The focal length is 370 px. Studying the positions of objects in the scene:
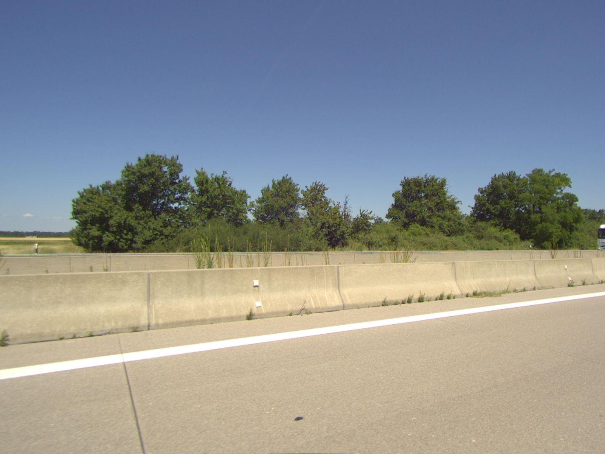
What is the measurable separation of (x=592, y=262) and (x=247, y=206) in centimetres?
3091

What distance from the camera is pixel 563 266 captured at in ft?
38.7

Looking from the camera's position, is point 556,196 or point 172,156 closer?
point 172,156

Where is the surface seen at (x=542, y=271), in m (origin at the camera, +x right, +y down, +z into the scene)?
(7.27, 1.30, 11.10)

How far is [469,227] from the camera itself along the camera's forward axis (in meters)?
52.9

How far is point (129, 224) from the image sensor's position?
29550 millimetres

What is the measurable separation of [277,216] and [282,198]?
2017 millimetres

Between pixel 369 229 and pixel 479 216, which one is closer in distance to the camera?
pixel 369 229

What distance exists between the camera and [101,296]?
5.44 m

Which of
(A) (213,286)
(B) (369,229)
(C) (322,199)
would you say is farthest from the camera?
(B) (369,229)

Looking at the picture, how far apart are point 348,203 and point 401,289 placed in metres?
36.0

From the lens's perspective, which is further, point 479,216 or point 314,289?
point 479,216

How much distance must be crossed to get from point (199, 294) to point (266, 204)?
3552 centimetres

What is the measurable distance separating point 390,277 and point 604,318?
389 centimetres

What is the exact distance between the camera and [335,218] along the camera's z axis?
126 ft

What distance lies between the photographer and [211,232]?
2950 cm

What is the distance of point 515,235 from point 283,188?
35.3 metres

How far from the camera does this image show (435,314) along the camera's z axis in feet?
21.6

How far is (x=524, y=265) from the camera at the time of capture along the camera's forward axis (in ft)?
35.0

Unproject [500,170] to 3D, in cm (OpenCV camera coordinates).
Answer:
(3255, -891, 6053)

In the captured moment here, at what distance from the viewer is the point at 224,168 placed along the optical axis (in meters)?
38.2

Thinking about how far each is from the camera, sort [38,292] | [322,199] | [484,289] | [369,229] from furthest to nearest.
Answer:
[369,229], [322,199], [484,289], [38,292]

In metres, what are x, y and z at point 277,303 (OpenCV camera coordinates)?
(-0.45, 1.31, 6.66)
